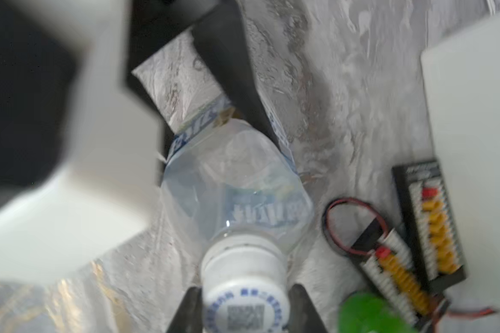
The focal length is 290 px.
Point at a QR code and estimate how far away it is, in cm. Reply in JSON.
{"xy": [244, 314], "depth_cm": 8.7}
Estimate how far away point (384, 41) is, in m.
0.388
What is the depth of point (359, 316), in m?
0.312
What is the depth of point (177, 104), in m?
0.319
